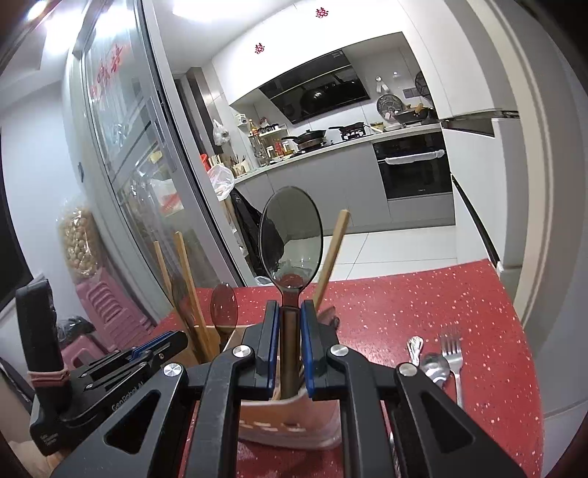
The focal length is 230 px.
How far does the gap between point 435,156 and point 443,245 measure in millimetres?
616

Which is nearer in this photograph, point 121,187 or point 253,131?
point 121,187

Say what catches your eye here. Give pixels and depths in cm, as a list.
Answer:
- counter [423,298]: 30.6 cm

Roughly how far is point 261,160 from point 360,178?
1.146 m

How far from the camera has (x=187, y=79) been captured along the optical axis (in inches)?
73.53

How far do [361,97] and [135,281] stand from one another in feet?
7.461

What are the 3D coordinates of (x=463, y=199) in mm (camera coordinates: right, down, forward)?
(679, -202, 659)

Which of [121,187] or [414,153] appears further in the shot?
[414,153]

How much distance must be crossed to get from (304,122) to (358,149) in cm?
87.6

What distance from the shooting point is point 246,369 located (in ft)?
0.243

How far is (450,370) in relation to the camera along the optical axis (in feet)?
0.586

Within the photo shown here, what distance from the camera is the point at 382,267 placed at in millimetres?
1373

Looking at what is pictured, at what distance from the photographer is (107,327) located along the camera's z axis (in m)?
1.039

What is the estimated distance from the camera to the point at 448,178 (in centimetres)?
127.4

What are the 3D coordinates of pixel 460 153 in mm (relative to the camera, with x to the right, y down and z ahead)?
(601, -342, 560)

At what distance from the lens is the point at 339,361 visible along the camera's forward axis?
0.239ft

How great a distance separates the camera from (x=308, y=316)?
105 millimetres

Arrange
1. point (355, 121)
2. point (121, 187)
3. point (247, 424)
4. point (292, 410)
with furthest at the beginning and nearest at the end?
point (355, 121)
point (121, 187)
point (247, 424)
point (292, 410)
